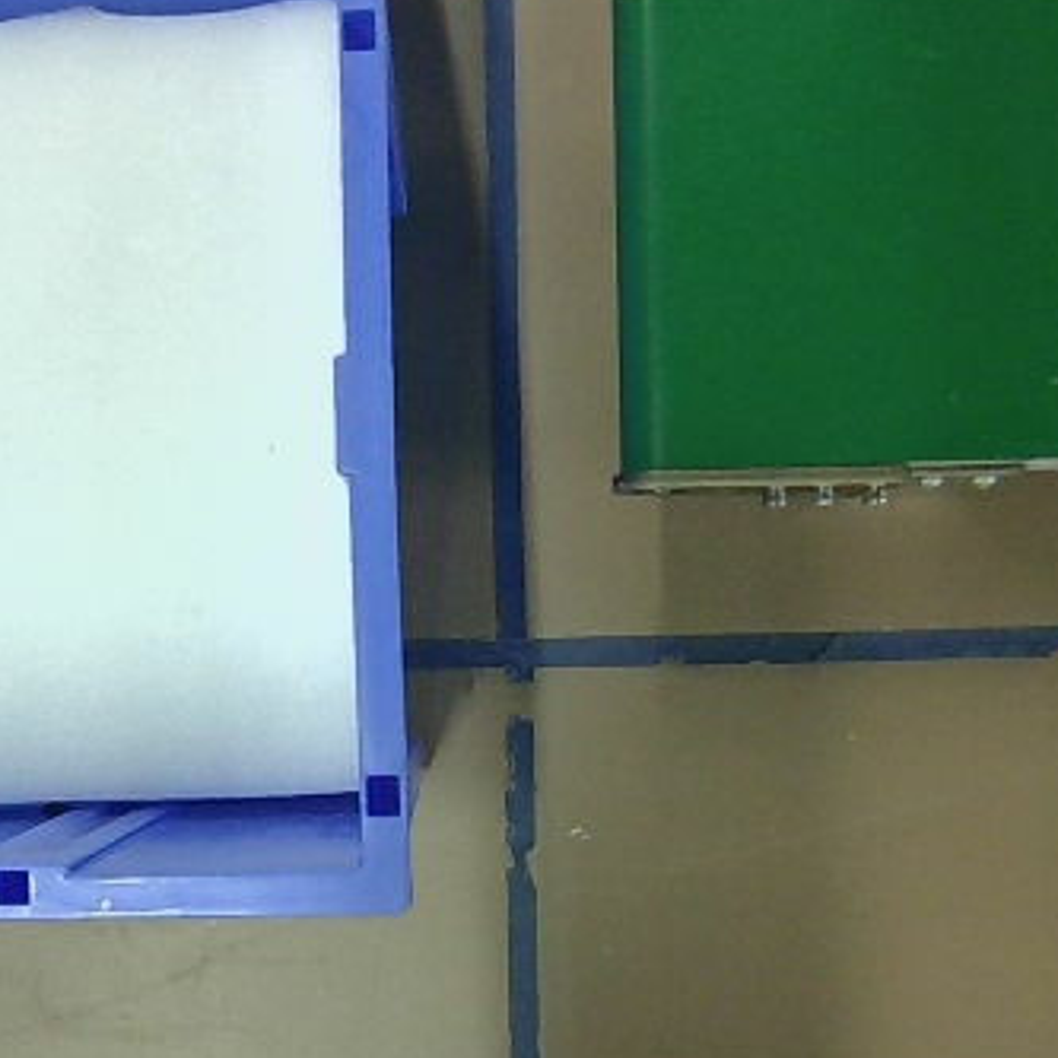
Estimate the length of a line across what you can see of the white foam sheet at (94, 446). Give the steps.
Real size ≈ 25.3 cm
Edge pixels: (82, 10), (104, 798)
Size in pixels = √((104 - 82)² + (798 - 10)²) = 788 px
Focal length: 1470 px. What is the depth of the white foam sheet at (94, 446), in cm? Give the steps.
Distance from the camera = focal length × real size / size in pixels = 1470 × 25.3 / 788 = 47.2 cm
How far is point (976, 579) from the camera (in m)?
0.487
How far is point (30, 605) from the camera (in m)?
0.473
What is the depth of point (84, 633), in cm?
47.1
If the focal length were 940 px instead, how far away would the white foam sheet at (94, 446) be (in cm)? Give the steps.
Distance from the camera = focal length × real size / size in pixels = 940 × 25.3 / 788 = 30.2 cm
